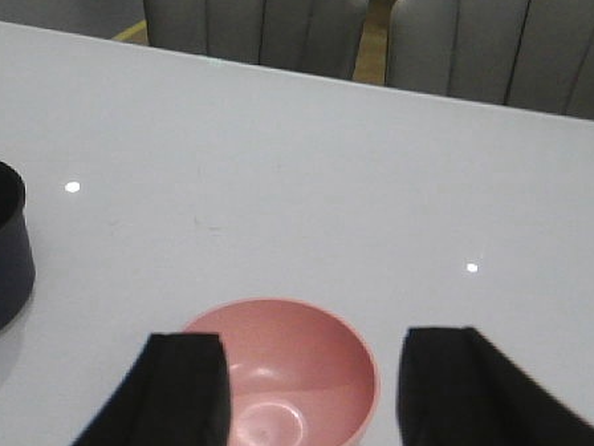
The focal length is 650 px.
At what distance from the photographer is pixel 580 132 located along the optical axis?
806 millimetres

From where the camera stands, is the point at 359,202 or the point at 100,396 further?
the point at 359,202

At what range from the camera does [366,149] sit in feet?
2.450

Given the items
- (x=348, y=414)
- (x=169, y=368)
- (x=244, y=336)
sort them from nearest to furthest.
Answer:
(x=169, y=368), (x=348, y=414), (x=244, y=336)

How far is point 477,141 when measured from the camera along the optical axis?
77.4 centimetres

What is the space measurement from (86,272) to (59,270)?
24 mm

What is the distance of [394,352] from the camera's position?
1.602ft

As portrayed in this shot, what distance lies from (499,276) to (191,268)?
0.871 feet

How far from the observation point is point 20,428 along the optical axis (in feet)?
1.381

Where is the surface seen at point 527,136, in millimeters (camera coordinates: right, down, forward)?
(280, -106, 793)

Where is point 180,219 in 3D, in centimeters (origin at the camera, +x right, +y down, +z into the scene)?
(-10.9, -0.3, 61.6)

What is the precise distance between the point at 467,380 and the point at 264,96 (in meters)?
0.780

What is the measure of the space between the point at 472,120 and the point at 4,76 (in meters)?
0.614

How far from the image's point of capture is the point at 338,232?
611 millimetres

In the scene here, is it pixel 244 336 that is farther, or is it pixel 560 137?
pixel 560 137

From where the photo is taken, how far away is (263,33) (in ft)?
4.671

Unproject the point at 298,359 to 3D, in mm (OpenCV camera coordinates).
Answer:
(1, 91, 441)

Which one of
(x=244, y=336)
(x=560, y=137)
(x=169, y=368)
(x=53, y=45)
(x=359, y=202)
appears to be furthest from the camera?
(x=53, y=45)

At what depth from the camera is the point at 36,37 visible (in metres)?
0.981

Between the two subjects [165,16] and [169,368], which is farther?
[165,16]

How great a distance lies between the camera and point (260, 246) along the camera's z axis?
588 mm

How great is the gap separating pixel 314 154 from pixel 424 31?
584mm

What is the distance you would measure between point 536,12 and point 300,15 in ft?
1.520
